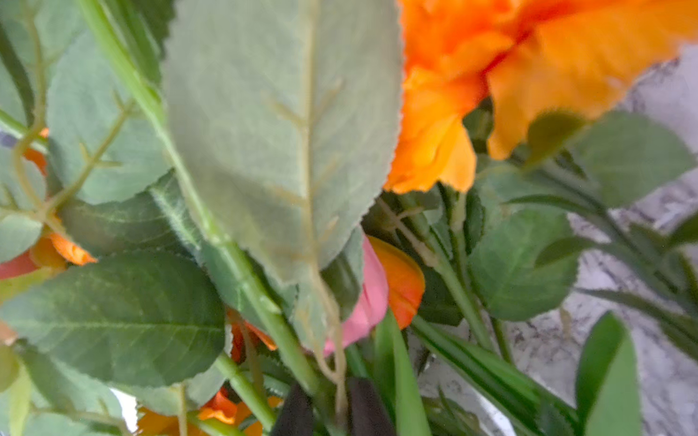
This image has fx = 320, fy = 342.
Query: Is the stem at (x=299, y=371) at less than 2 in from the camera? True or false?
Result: False
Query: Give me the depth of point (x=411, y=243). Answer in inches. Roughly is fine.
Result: Maybe 5 in.
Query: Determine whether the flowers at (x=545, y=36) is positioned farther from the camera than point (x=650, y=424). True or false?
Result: False
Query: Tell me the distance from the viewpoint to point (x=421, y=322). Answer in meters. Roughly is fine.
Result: That's 0.13 m.
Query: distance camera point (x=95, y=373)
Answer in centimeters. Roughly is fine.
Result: About 7 cm.
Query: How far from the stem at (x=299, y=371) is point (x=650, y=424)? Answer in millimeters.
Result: approx 178 mm
